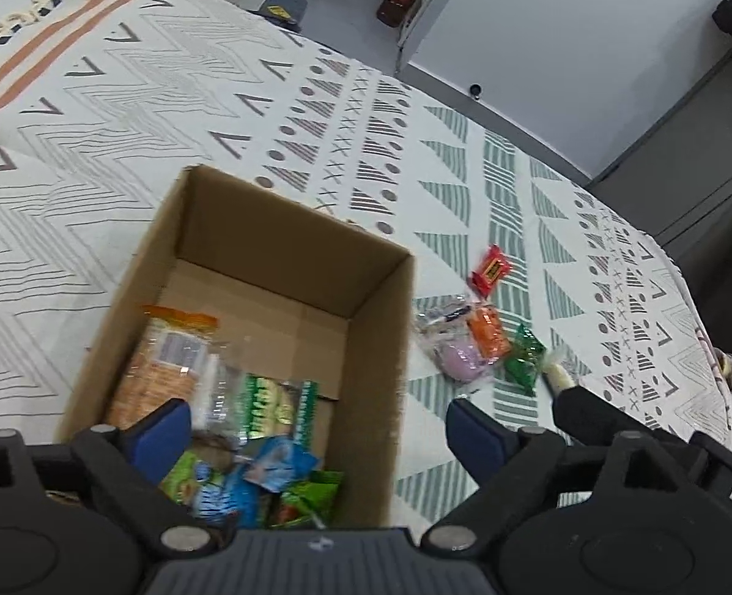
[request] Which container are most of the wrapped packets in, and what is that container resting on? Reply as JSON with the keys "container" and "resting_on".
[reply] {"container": "cardboard box", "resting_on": "patterned cloth"}
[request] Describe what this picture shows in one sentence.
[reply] A gripper with two separated jaws is over an open cardboard box of colourful wrapped packets on a patterned cloth, with a few more small packets lying to the right of the box.
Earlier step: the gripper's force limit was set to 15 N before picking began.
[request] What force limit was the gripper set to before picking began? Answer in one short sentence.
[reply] The gripper's force limit was set to 15 N.
[request] what depth is the patterned bedspread at 79,144 at
Answer in a sentence.
[reply] The range from the camera to the patterned bedspread at 79,144 is 0.333 meters.
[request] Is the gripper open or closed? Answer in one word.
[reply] Open
[request] From the camera, how far is the spot at 476,108? Answer in a sentence.
[reply] The spot at 476,108 is at a depth of 1.548 meters.
[request] Tell me the distance from the viewpoint to the cardboard box at 262,316. Answer in a sentence.
[reply] Measured from the camera, the cardboard box at 262,316 is 0.323 meters away.
[request] Between the spot at 491,80 and the spot at 68,38, which is nearer the lens? Answer in a sentence.
[reply] Of the spot at 68,38 and the spot at 491,80, the shallower in depth is the spot at 68,38.
